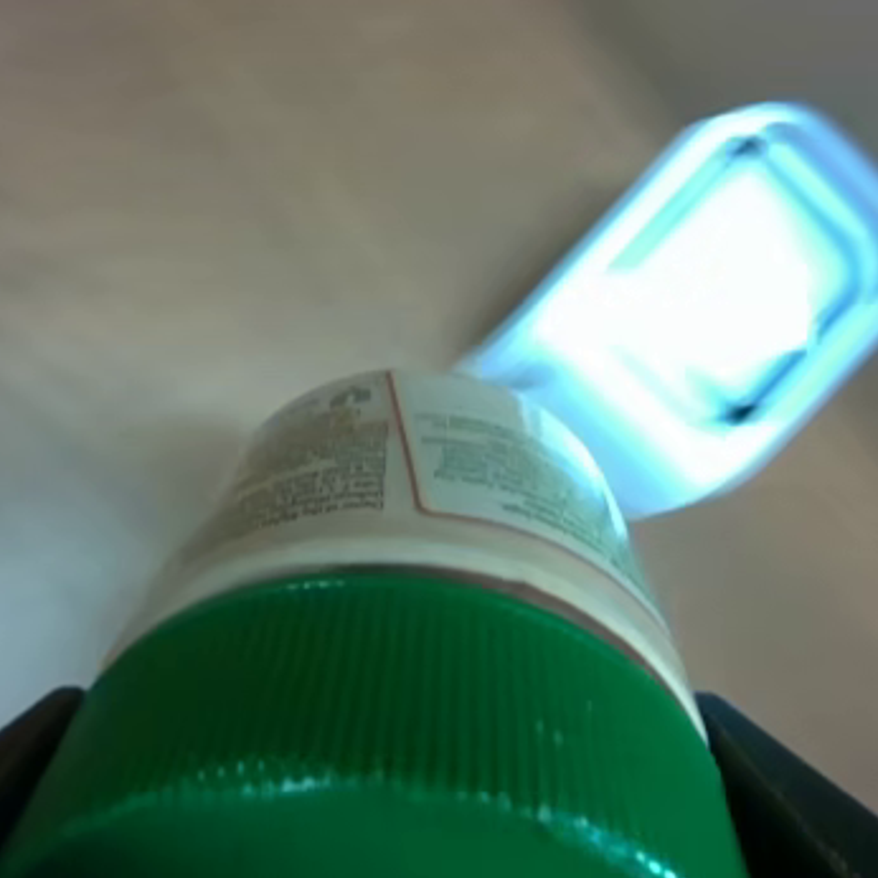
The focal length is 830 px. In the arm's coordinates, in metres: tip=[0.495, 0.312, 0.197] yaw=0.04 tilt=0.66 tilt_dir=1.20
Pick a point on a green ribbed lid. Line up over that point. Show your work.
Green ribbed lid: pixel (369, 729)
Going straight down, the gripper lands at: (391, 735)
Gap right in the picture ≈ -0.013 m
Gap up in the picture ≈ 0.008 m
Picture right, in the arm's axes = (cos(yaw), sin(yaw)) = (cos(0.04), sin(0.04)) = (0.999, 0.040)
Picture up, in the arm's axes = (-sin(yaw), cos(yaw)) = (-0.040, 0.999)
Move = gap right × picture right + gap up × picture up = -0.013 × (0.999, 0.040) + 0.008 × (-0.040, 0.999) = (-0.013, 0.007) m
New position = tip + move = (0.495, 0.312) + (-0.013, 0.007) = (0.482, 0.319) m
Distance to move = √((-0.013)² + 0.007²) = 0.015 m
Lined up before the move (within 0.02 m)? 0.015 < 0.02, so yes
